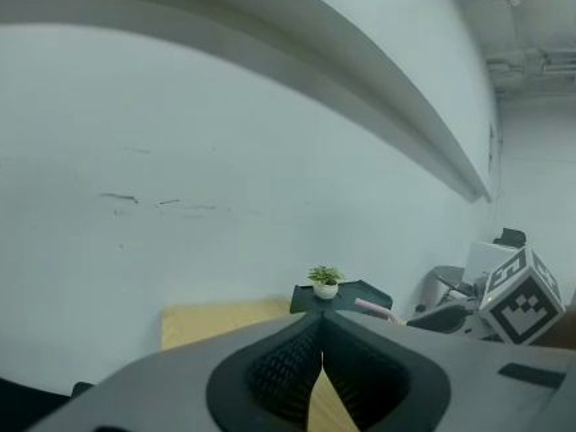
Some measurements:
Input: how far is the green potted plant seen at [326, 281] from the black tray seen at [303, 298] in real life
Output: It's about 0.069 m.
